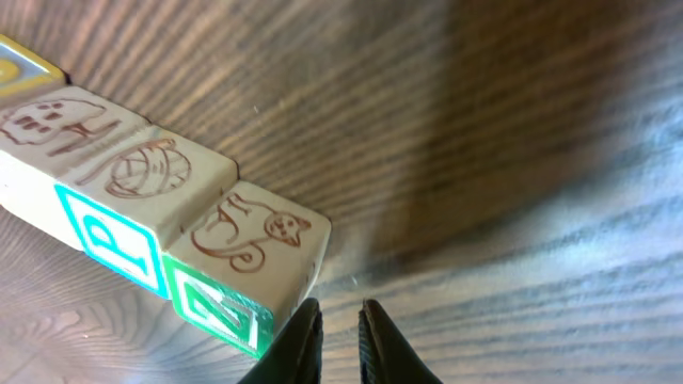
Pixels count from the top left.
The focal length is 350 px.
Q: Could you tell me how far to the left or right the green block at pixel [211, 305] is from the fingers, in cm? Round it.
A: 3 cm left
